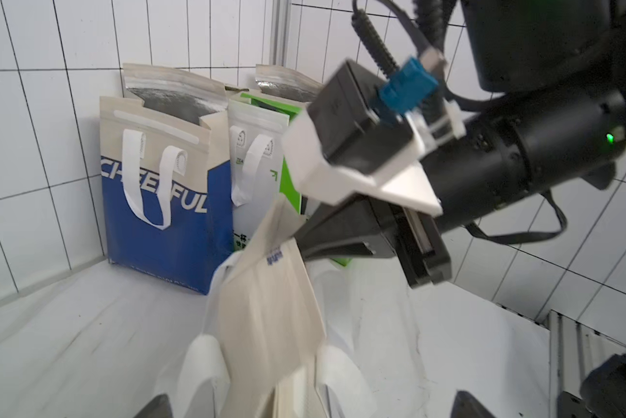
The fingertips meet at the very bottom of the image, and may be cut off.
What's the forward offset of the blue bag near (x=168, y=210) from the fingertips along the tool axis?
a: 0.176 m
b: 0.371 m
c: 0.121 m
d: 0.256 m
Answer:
b
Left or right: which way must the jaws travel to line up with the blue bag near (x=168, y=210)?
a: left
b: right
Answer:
a
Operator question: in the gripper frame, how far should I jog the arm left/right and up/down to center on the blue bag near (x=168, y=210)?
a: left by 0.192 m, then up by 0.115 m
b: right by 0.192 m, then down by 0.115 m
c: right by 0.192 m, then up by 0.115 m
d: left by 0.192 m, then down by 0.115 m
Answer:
d
